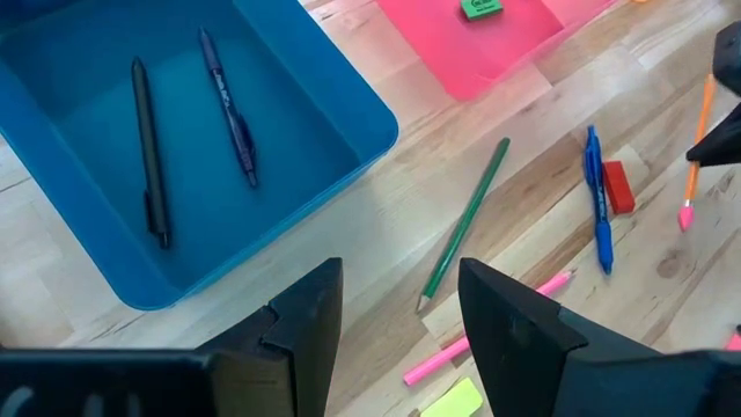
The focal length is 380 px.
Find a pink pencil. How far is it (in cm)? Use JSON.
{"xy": [431, 365], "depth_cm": 27.3}
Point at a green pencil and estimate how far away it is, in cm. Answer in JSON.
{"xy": [461, 227], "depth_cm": 30.7}
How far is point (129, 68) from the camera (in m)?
0.282
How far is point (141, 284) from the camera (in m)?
0.218
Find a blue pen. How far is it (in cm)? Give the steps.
Pixel: (593, 152)
Edges: (588, 128), (607, 274)
Apparent span = √((607 − 588)² + (274 − 128)²) = 147 px
Physical span ≈ 14.1 cm
Distance from the camera = focal length × physical span ÷ apparent span = 380 × 14.1 ÷ 147 = 36.4 cm
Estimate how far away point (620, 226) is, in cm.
34.4
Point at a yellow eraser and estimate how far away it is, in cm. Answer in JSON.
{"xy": [461, 400], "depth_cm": 27.2}
